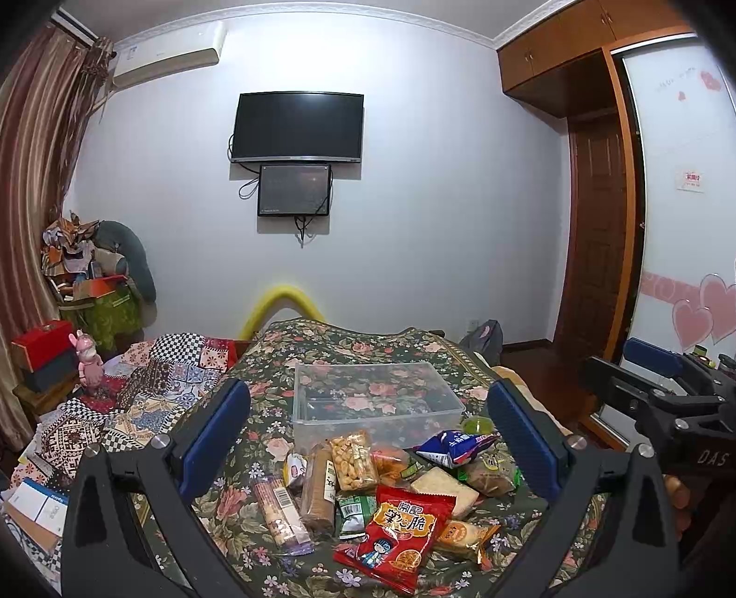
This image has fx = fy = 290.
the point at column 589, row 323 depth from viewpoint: 1.67 meters
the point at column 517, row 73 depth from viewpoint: 1.32 meters
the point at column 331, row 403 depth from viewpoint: 0.50 meters
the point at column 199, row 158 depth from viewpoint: 1.31 meters
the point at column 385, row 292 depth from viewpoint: 1.75 meters
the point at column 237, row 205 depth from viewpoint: 1.43 meters
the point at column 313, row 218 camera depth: 1.55 meters
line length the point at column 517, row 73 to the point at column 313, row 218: 1.77 meters
